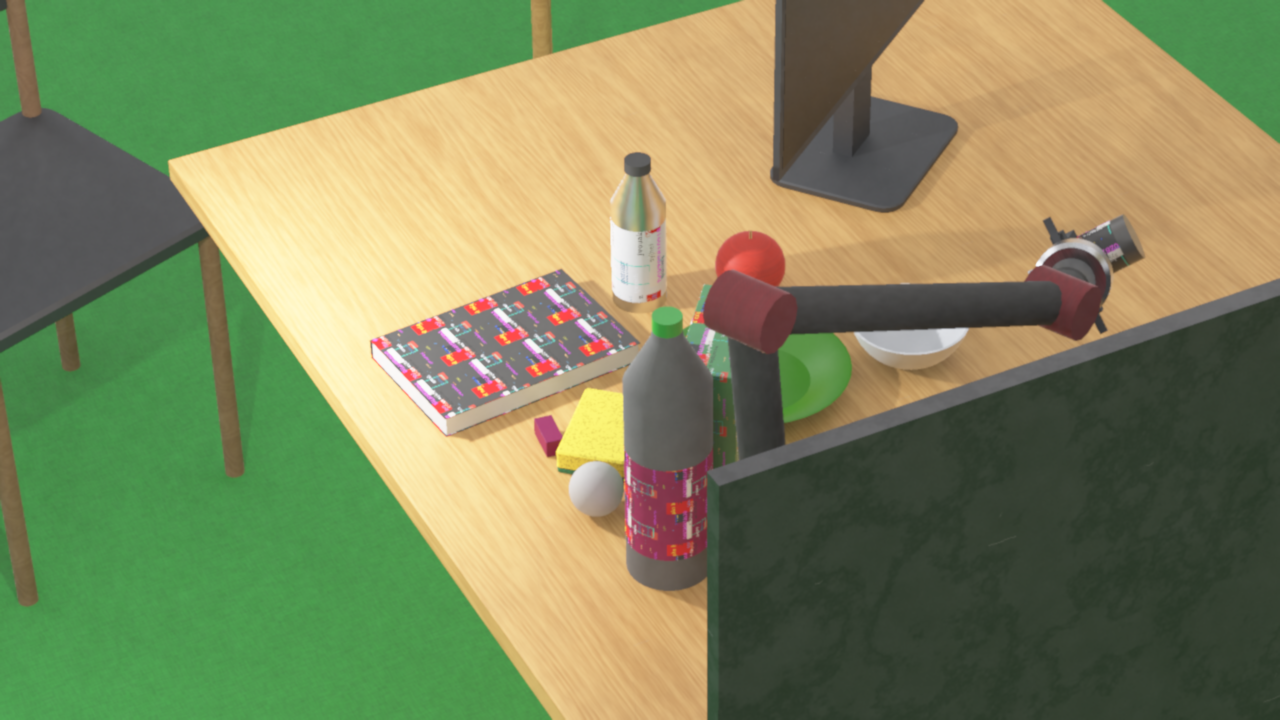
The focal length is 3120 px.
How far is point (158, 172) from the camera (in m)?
4.37
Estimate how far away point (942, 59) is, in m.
3.92
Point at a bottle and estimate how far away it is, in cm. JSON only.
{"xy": [667, 457], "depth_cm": 302.6}
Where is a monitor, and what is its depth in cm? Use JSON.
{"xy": [863, 126], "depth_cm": 374.2}
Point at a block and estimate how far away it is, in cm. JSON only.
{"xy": [548, 434], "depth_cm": 330.0}
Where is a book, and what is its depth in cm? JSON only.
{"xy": [504, 351], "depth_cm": 341.0}
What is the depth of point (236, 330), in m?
4.84
